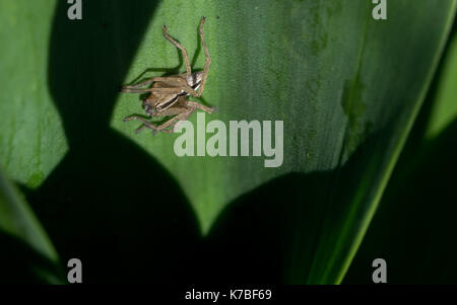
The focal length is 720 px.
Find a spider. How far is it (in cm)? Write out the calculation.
Location: (173, 91)
Edge pixels: (138, 132), (204, 17)
Size in pixels = √((204 - 138)² + (132 - 17)²) = 133 px
Actual size ≈ 2.5 cm
Distance from the camera = focal length × actual size / size in pixels = 720 × 2.5 / 133 = 13.5 cm
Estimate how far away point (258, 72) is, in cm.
11.8
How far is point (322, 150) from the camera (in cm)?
11.6
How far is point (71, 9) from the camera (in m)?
0.111
